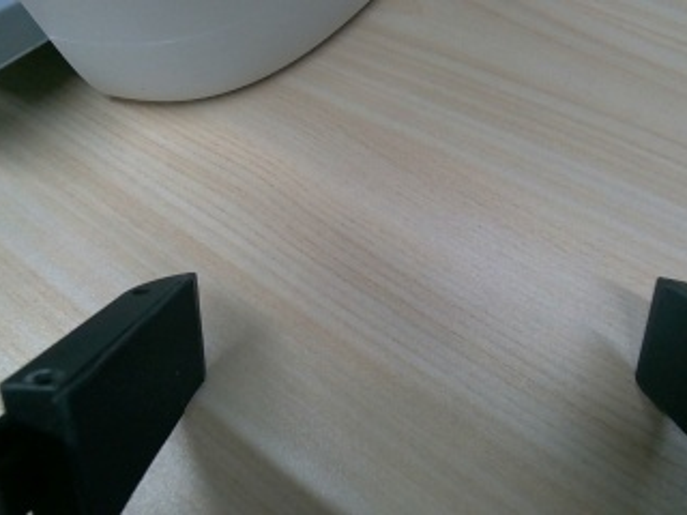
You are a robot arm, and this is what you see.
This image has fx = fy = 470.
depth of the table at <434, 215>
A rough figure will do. Roughly 12 centimeters from the viewpoint.
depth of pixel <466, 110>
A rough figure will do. Roughly 13 centimeters from the viewpoint.
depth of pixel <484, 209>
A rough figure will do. Roughly 12 centimeters from the viewpoint.
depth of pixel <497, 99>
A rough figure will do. Roughly 13 centimeters from the viewpoint.
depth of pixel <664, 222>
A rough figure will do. Roughly 11 centimeters from the viewpoint.
